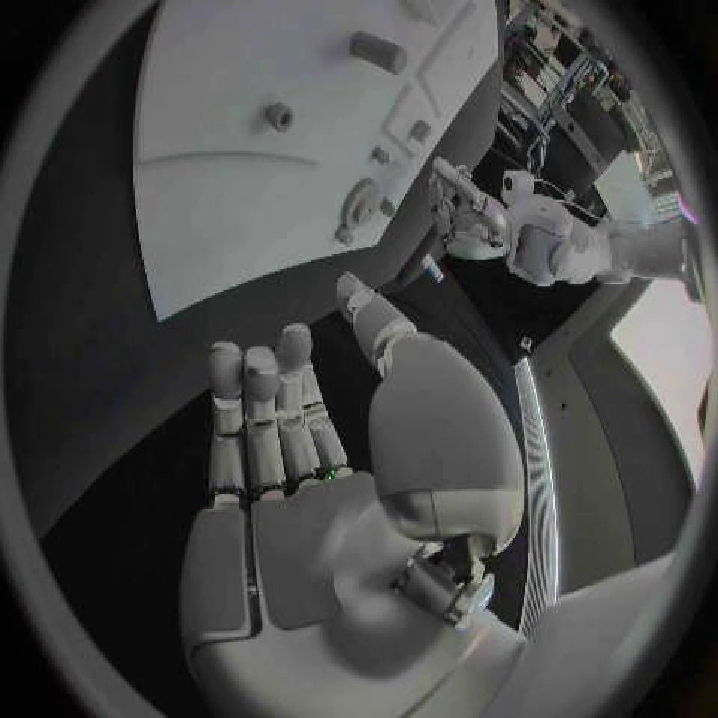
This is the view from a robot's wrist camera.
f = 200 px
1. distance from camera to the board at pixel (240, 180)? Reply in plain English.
The camera depth at the board at pixel (240, 180) is 10.9 centimetres.
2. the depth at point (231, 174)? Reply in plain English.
The distance from the camera to point (231, 174) is 10.0 centimetres.
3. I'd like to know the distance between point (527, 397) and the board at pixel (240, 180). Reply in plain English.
Straight-line distance, point (527, 397) to the board at pixel (240, 180): 313.8 centimetres.
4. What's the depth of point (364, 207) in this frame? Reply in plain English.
In this image, the depth of point (364, 207) is roughly 22.6 centimetres.
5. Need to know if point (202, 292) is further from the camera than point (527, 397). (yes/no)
no
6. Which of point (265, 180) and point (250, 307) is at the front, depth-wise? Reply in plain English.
In the depth comparison of point (265, 180) and point (250, 307), the closer one is point (265, 180).
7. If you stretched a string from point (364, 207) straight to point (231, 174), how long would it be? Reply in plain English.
Point (364, 207) and point (231, 174) are 16.7 centimetres apart.
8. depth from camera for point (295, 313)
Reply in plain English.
From the lens, point (295, 313) is about 34.9 centimetres away.
